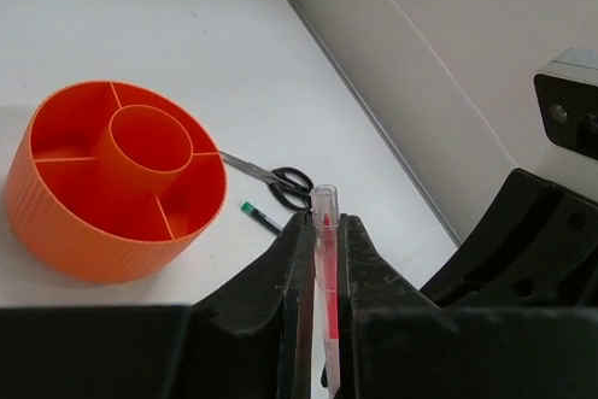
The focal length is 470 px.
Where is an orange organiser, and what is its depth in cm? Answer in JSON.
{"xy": [118, 177], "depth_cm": 32.7}
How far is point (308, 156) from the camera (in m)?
0.66
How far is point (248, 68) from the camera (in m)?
0.69
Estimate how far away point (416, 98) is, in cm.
87.2
